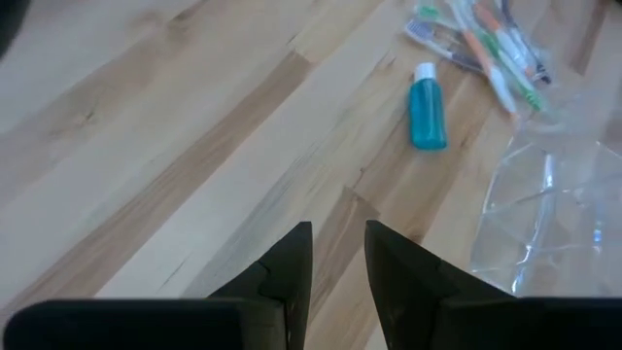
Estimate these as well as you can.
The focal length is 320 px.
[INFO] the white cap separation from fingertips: 27.1 centimeters.
